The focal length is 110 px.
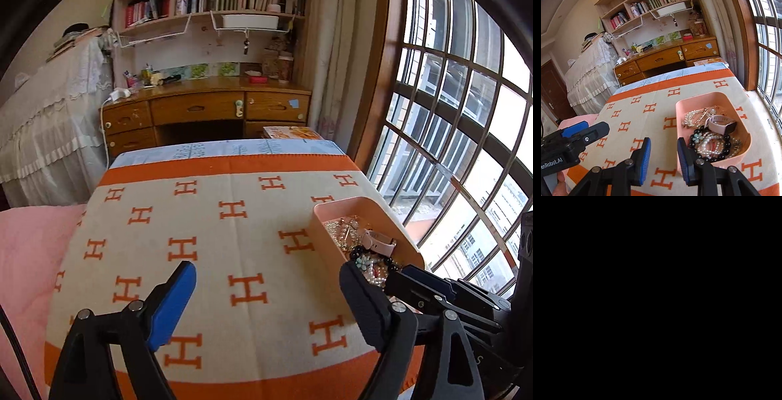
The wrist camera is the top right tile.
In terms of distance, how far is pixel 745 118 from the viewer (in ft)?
0.681

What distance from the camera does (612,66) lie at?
4.493 feet

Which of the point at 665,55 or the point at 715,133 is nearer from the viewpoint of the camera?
the point at 715,133

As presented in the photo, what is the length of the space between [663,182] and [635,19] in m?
1.456

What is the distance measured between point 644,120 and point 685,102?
0.145 m

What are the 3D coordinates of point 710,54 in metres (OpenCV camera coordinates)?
(0.448, -0.419, 0.902)

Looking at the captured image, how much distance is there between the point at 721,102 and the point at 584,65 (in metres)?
1.843

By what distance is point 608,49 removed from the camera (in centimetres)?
128.7

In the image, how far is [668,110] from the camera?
34.2cm

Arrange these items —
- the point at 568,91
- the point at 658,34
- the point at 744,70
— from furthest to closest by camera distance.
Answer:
the point at 568,91 → the point at 658,34 → the point at 744,70

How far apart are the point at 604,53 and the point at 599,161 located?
138.7 cm

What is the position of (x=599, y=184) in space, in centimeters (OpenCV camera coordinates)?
(-4.1, 5.4, 4.7)

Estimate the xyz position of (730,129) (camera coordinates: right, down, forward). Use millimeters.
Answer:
(134, 57, 179)

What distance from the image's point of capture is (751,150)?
0.146 metres

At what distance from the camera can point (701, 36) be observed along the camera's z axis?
983mm

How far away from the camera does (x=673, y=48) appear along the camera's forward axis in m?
0.967

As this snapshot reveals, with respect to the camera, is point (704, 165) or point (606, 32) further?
point (606, 32)

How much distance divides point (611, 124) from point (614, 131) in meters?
0.056

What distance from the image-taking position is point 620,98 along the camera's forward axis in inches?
22.38

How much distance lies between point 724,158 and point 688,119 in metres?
0.133

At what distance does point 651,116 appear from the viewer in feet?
1.146

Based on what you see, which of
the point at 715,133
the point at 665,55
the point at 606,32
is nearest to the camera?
the point at 715,133

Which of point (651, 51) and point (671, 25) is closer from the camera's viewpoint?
point (651, 51)
